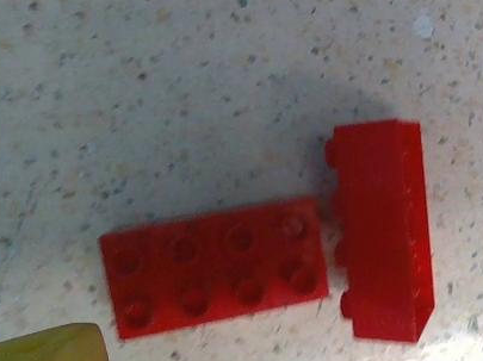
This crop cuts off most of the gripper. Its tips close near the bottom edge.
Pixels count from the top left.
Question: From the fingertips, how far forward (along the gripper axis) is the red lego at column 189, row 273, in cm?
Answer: 4

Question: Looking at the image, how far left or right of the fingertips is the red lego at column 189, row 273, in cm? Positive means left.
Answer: +4

